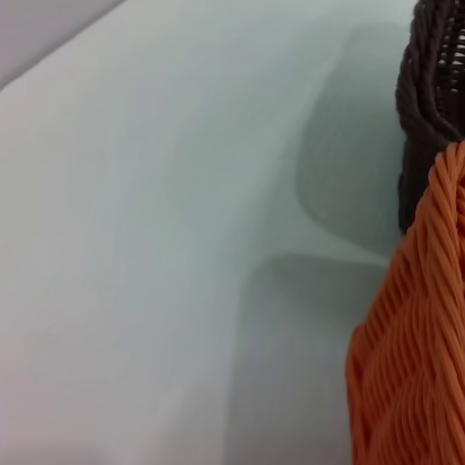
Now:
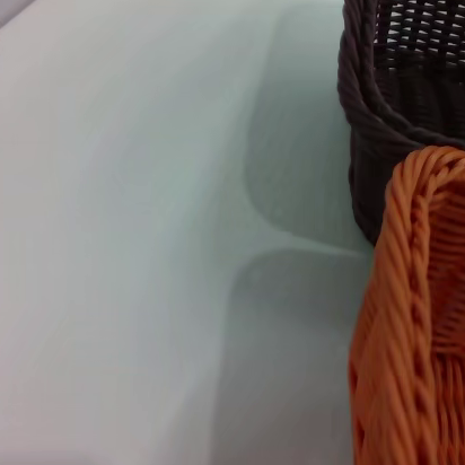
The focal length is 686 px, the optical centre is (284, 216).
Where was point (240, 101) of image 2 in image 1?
[308, 105]
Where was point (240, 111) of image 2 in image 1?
[307, 114]
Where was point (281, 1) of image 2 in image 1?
[352, 21]
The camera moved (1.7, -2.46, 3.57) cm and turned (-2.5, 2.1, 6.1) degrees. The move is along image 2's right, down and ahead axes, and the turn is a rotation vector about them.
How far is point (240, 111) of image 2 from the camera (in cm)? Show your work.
Same point in image 1: (307, 114)
Lens distortion: small
Corrected for the turn = (307, 114) rotated by (2.5, -2.1, -6.1) degrees = (269, 83)
Parallax in x = 269 - 240 = 29 px
Pixels from centre = 269 - 284 = -15 px
Depth = (focal length · move right - pixels from centre · move ahead) / parallax = (686 · 1.7 - (-15) · 3.57) / 29 = (1166.2 - (-53.55)) / 29 = 1219.75 / 29 = 42.1 cm
